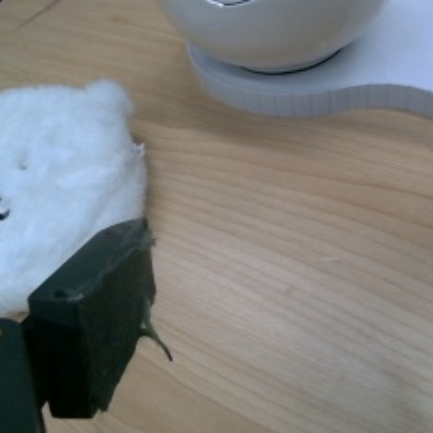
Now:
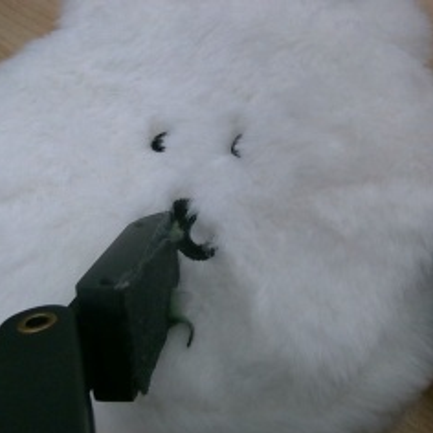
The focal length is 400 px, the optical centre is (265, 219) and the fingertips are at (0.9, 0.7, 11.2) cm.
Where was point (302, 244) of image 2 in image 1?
[50, 198]
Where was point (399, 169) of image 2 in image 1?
[90, 161]
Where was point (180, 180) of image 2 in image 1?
out of view
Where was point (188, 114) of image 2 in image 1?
out of view
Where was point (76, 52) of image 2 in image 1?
out of view
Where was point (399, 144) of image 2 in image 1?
[91, 150]
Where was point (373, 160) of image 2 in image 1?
[80, 158]
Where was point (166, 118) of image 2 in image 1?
out of view
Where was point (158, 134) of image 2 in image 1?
out of view
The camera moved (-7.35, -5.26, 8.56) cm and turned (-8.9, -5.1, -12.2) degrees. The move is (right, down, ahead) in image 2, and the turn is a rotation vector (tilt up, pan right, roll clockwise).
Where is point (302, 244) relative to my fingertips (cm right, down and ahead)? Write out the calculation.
Same point in image 1: (50, 198)
Lens distortion: small
With the camera's turn undone = (50, 198) rotated by (8.9, 5.1, 12.2) degrees = (104, 96)
Disparity in x = 104 − 302 = -198 px
Pixels from centre = 104 − 265 = -161 px
Depth = (focal length × move right − pixels from centre × move ahead) ÷ disparity = (400 × (-7.35) − (-161) × 8.56) ÷ (-198) = (-2940 − (-1378.16)) ÷ (-198) = -1561.84 ÷ (-198) = 7.9 cm
Right of the camera = (x − centre x) × depth ÷ focal length = (302 − 265) × 7.9 ÷ 400 = 0.7 cm
Down from the camera = (y − centre y) × depth ÷ focal length = (244 − 219) × 7.9 ÷ 400 = 0.5 cm
Offset = (right, down, depth) − fingertips = (0.7, 0.5, 7.9) − (0.9, 0.7, 11.2) = (-0.2, -0.2, -3.3) cm
Would the fingertips close on that exact spot? maybe
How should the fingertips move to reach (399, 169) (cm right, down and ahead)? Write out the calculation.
Same point in image 1: (90, 161)
Lens distortion: small
With the camera's turn undone = (90, 161) rotated by (8.9, 5.1, 12.2) degrees = (147, 66)
Disparity in x = 147 − 399 = -252 px
Pixels from centre = 147 − 265 = -118 px
Depth = (focal length × move right − pixels from centre × move ahead) ÷ disparity = (400 × (-7.35) − (-118) × 8.56) ÷ (-252) = (-2940 − (-1010.08)) ÷ (-252) = -1929.92 ÷ (-252) = 7.7 cm
Right of the camera = (x − centre x) × depth ÷ focal length = (399 − 265) × 7.7 ÷ 400 = 2.6 cm
Down from the camera = (y − centre y) × depth ÷ focal length = (169 − 219) × 7.7 ÷ 400 = -1.0 cm
Offset = (right, down, depth) − fingertips = (2.6, -1.0, 7.7) − (0.9, 0.7, 11.2) = (1.7, -1.7, -3.5) cm
Would the fingertips close on that exact spot? no
